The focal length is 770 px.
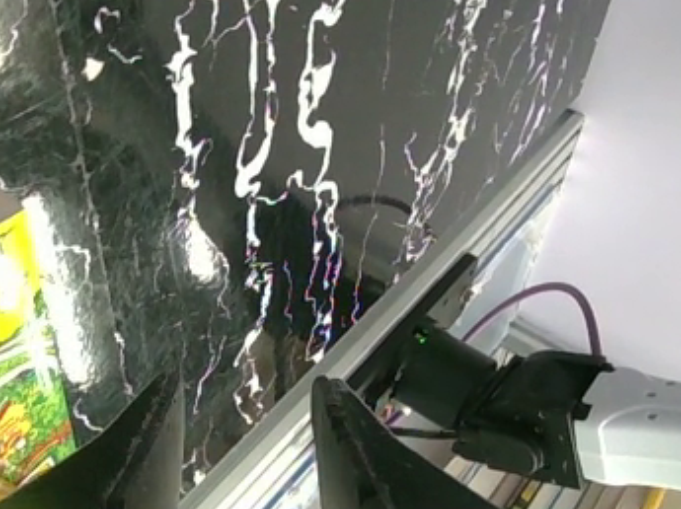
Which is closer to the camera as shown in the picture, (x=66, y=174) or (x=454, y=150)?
(x=66, y=174)

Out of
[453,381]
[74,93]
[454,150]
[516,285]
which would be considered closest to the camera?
[74,93]

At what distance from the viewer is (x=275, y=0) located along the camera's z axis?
0.266m

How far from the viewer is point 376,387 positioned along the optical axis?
552 millimetres

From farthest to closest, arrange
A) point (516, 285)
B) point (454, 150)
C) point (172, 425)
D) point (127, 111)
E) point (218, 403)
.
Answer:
point (516, 285)
point (454, 150)
point (218, 403)
point (127, 111)
point (172, 425)

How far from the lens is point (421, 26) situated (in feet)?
1.221

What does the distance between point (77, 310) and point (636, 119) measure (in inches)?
23.33

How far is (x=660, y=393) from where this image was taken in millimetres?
484

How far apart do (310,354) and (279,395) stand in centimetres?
3.1

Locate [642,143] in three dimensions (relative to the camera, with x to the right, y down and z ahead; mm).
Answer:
(268, -99, 720)

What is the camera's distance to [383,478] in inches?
3.59

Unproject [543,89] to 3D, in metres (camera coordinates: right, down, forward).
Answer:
(0.149, -0.122, 0.592)

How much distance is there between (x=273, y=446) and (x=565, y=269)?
1.619ft

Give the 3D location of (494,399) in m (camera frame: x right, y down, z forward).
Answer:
(0.101, 0.097, 0.522)

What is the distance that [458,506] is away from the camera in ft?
0.267

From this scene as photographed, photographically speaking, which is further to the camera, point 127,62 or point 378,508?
point 127,62

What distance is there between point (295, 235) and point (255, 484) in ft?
0.611

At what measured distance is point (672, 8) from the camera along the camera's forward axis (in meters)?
0.634

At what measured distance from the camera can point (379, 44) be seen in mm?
343

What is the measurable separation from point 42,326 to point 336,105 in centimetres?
17.6

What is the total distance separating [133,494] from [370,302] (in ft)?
1.332

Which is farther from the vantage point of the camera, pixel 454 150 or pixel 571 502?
pixel 571 502

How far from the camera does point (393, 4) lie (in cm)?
33.7
